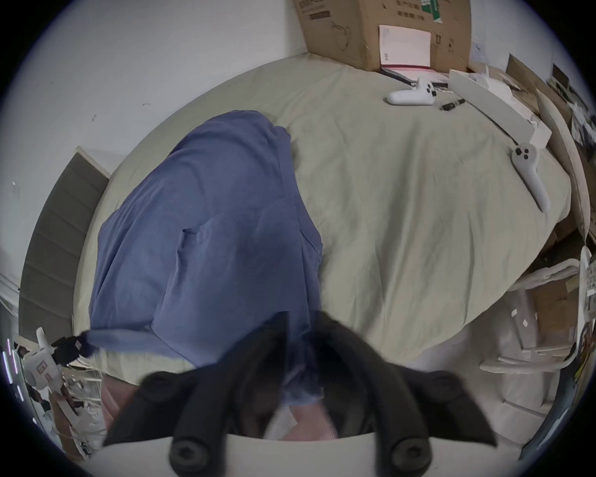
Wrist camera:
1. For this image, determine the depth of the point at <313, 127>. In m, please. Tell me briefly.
It's about 0.27 m away.
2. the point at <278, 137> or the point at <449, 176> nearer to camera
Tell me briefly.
The point at <449, 176>.
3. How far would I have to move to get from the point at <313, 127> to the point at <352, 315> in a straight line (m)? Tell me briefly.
About 0.28 m apart.
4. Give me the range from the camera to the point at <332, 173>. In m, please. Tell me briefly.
Roughly 0.22 m from the viewpoint.
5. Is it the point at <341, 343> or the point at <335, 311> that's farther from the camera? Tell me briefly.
Farther: the point at <335, 311>
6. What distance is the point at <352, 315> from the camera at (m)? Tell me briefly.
I'd say 0.15 m.
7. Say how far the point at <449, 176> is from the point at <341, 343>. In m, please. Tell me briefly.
They're about 0.24 m apart.
